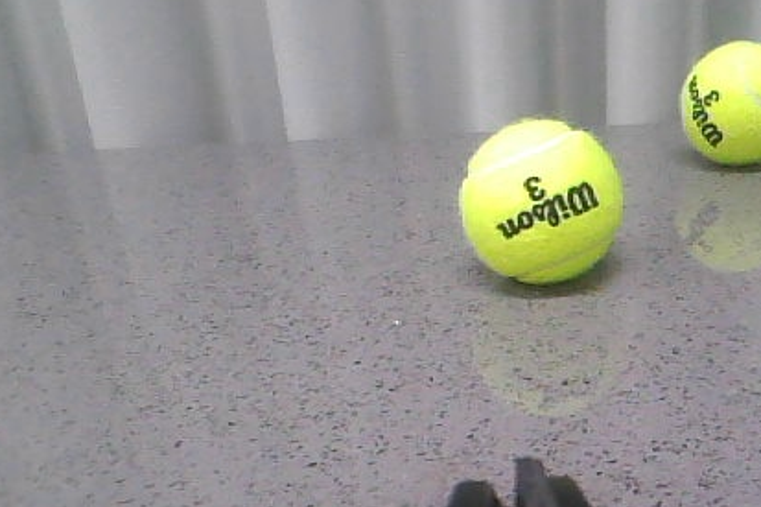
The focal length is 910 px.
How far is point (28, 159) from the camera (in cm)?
61.7
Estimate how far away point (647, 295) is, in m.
0.36
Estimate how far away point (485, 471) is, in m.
0.26
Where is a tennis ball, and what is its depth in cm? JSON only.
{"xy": [542, 188], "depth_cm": 33.3}
